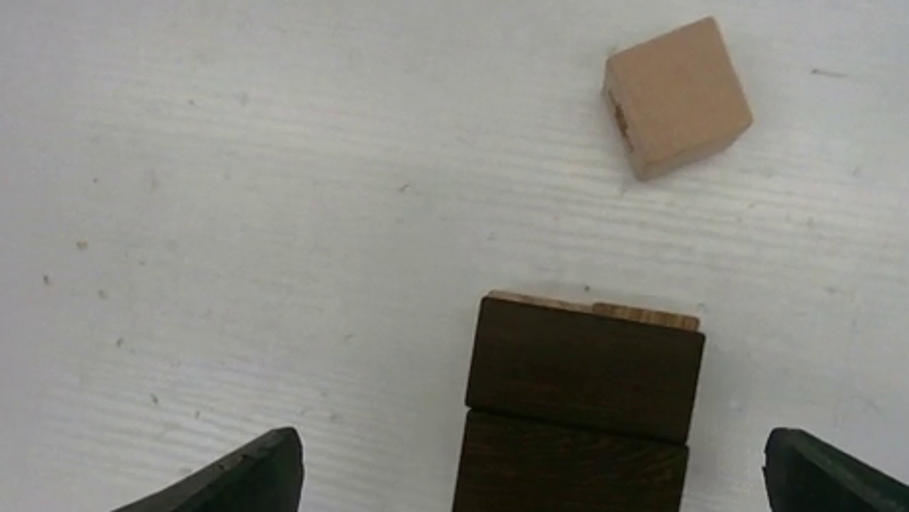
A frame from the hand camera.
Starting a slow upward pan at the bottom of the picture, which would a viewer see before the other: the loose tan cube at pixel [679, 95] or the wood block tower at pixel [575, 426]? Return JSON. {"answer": "the wood block tower"}
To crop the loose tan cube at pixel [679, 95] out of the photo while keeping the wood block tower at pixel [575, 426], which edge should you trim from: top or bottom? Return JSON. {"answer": "top"}
